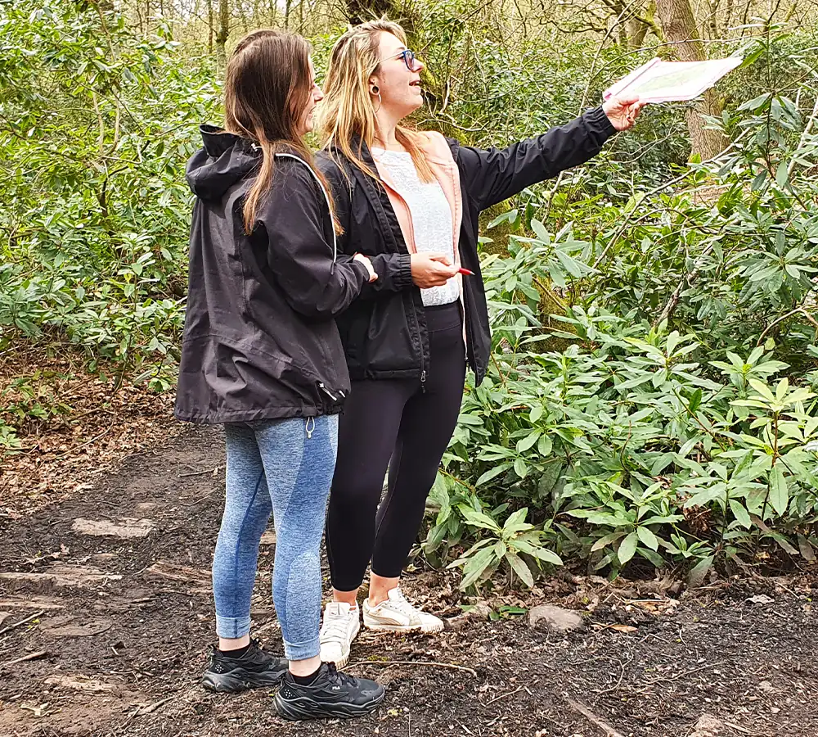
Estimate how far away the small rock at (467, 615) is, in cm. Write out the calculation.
Edges: (445, 623), (491, 607)
Physical size ~ 16.8 cm
Size in pixels = sqrt((491 - 445)**2 + (623 - 607)**2) = 49 px
Focal length ~ 860 px
Distance from the camera = focal length * physical size / size in pixels = 860 * 16.8 / 49 = 294.9 cm
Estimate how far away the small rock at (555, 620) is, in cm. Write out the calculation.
Edges: (528, 612), (583, 625)
Physical size ~ 19.4 cm
Size in pixels = sqrt((583 - 528)**2 + (625 - 612)**2) = 57 px
Distance from the camera = focal length * physical size / size in pixels = 860 * 19.4 / 57 = 292.7 cm
